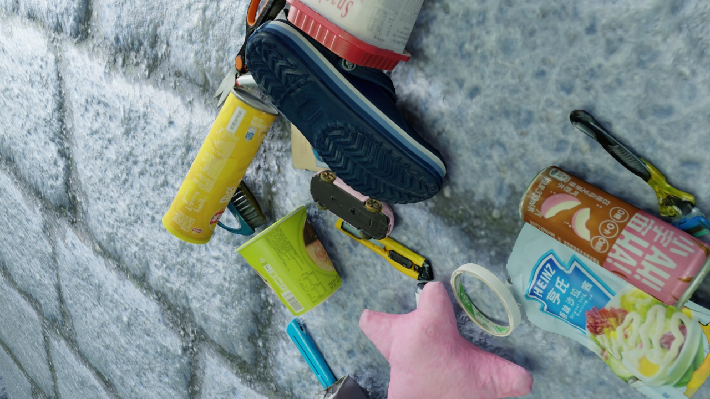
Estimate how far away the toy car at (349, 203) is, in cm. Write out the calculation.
Edges: (310, 181), (391, 229)
Real size parallel to the image plane ≈ 11.7 cm
Apparent size = √((391 − 310)² + (229 − 181)²) = 94 px
Focal length ≈ 510 px
Distance from the camera = focal length × real size / apparent size = 510 × 11.7 / 94 = 63.5 cm
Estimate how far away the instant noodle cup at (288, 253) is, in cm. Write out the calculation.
Edges: (269, 225), (321, 303)
Real size parallel to the image plane ≈ 12.7 cm
Apparent size = √((321 − 269)² + (303 − 225)²) = 94 px
Distance from the camera = focal length × real size / apparent size = 510 × 12.7 / 94 = 68.9 cm
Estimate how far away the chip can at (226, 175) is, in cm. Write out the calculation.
Edges: (257, 97), (179, 239)
Real size parallel to the image plane ≈ 22.2 cm
Apparent size = √((257 − 179)² + (239 − 97)²) = 162 px
Distance from the camera = focal length × real size / apparent size = 510 × 22.2 / 162 = 69.9 cm
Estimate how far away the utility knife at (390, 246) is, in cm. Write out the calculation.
Edges: (337, 220), (434, 278)
Real size parallel to the image plane ≈ 14.1 cm
Apparent size = √((434 − 337)² + (278 − 220)²) = 113 px
Distance from the camera = focal length × real size / apparent size = 510 × 14.1 / 113 = 63.6 cm
